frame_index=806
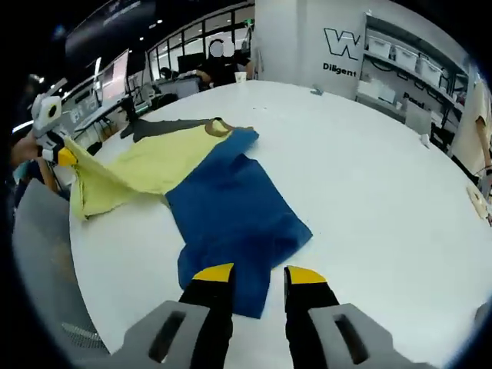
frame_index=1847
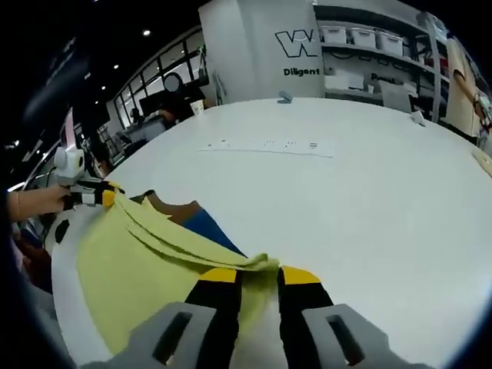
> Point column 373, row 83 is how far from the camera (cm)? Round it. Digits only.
140
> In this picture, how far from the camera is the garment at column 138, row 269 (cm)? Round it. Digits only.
13
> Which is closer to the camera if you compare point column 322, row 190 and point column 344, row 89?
point column 322, row 190
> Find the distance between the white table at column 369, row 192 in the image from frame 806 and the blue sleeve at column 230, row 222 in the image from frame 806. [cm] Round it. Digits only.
22
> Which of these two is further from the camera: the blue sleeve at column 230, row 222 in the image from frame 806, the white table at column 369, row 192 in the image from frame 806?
white table
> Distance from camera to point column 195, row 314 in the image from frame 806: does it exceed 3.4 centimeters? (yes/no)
Yes.
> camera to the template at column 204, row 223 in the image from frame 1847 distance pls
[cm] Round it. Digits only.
17
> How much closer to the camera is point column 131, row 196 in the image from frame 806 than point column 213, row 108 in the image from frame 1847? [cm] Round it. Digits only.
65
